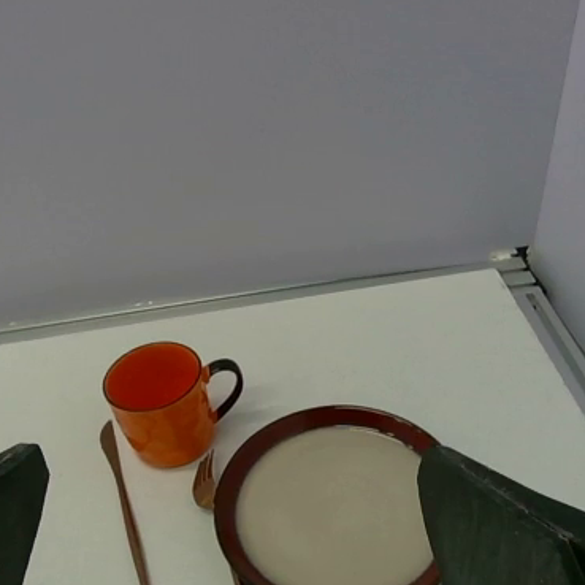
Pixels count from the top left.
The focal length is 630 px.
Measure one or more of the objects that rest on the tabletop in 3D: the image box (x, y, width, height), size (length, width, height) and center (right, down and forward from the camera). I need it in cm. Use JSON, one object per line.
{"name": "orange mug", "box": [103, 342, 140, 126], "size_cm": [11.6, 8.5, 8.6], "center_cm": [-10.4, 10.3, 56.2]}

